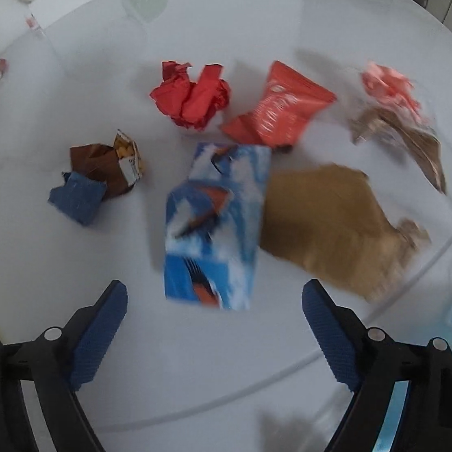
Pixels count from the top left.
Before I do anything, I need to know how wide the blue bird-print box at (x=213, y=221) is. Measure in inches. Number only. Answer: 1.9
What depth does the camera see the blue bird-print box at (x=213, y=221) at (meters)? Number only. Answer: 0.123
